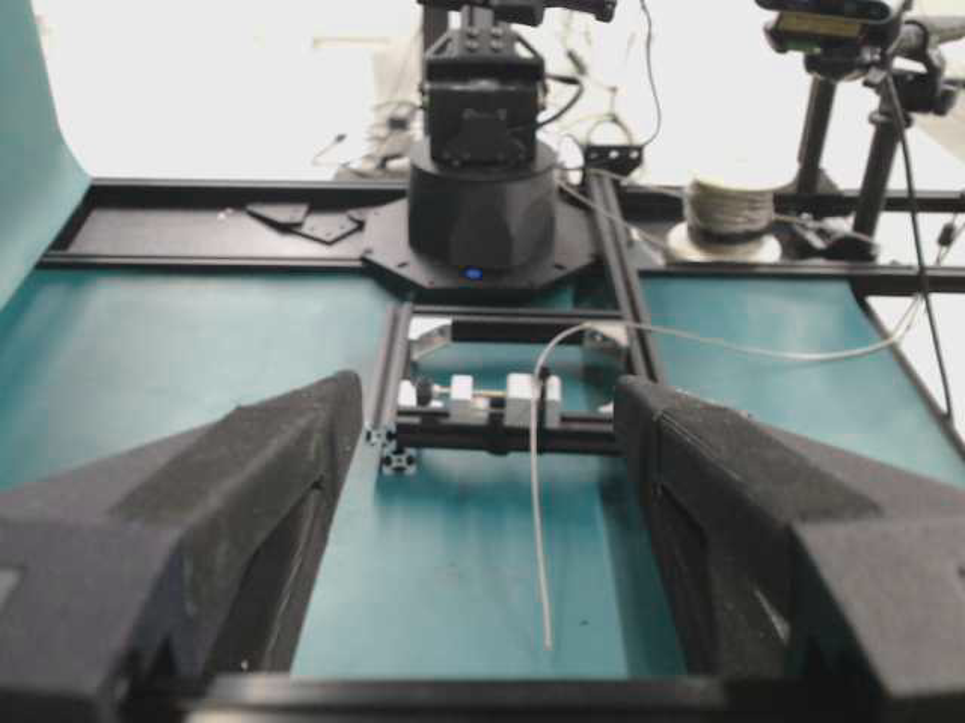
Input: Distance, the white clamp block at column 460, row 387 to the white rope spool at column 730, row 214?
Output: 0.364 metres
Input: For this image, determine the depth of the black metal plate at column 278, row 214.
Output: 0.903 metres
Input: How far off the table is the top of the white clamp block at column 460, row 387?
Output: 0.043 metres
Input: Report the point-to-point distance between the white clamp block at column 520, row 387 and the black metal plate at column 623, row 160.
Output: 0.483 metres
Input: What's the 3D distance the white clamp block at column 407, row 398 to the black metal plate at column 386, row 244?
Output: 0.250 metres
